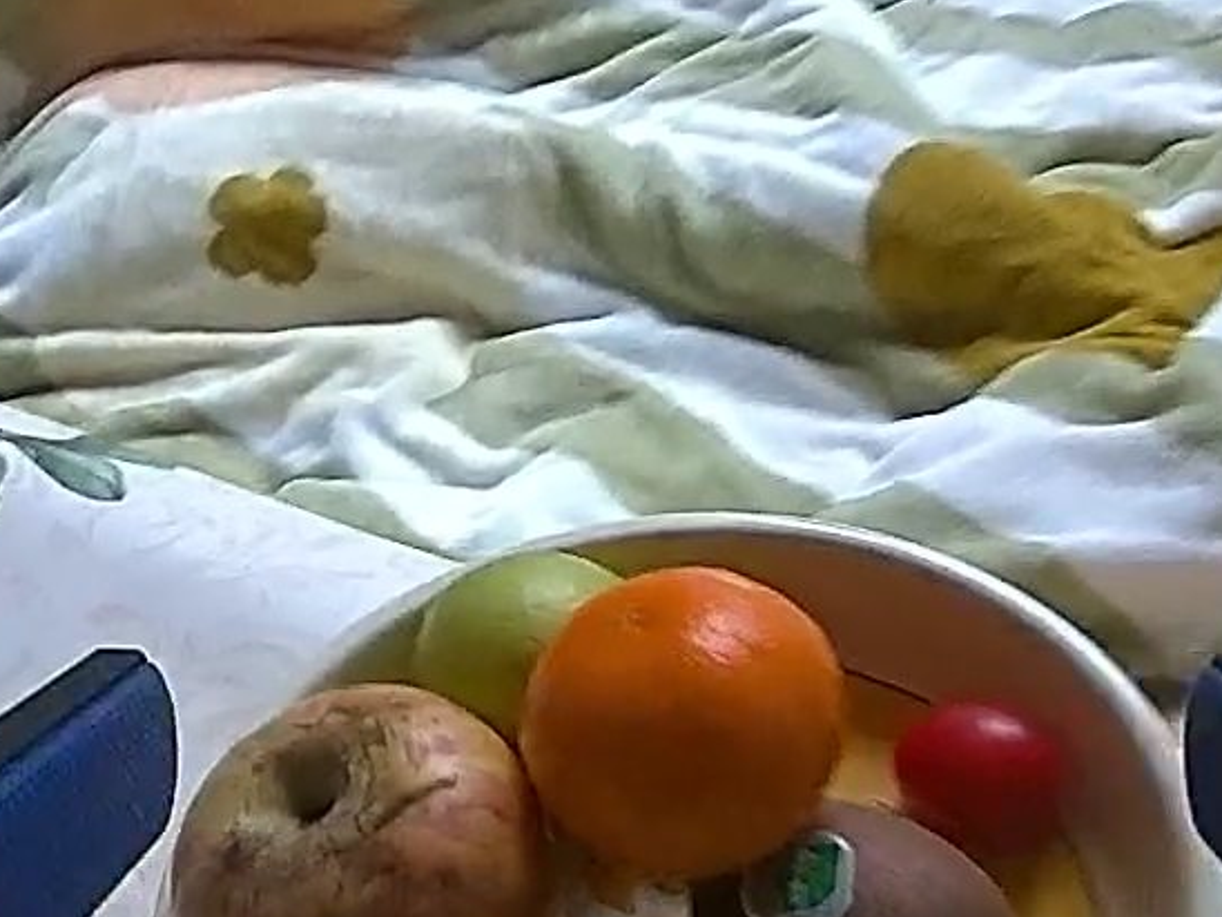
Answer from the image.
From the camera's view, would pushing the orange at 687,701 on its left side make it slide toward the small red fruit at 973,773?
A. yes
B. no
A
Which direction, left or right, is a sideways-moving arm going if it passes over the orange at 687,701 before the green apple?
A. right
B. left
B
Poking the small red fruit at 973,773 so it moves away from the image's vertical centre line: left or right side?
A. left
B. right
A
